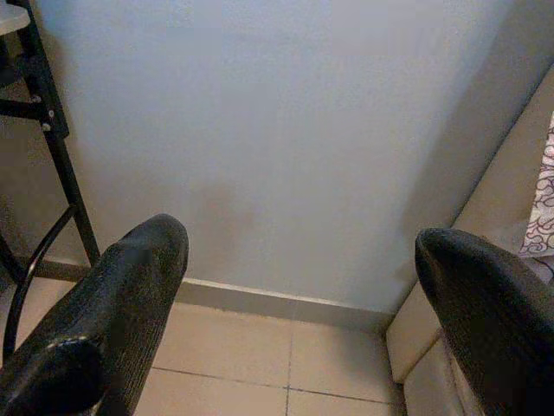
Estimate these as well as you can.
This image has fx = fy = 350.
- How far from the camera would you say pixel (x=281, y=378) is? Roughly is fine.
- I'd estimate 82 centimetres.
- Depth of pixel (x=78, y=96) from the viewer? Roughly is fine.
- Approximately 58 centimetres.
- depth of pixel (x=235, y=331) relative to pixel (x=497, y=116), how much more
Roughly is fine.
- 36 centimetres more distance.
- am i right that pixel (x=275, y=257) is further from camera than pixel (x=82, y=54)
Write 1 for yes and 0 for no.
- 1
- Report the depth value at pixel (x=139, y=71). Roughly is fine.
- 54 centimetres or so.
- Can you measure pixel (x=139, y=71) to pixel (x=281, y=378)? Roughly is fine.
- It comes to 71 centimetres.
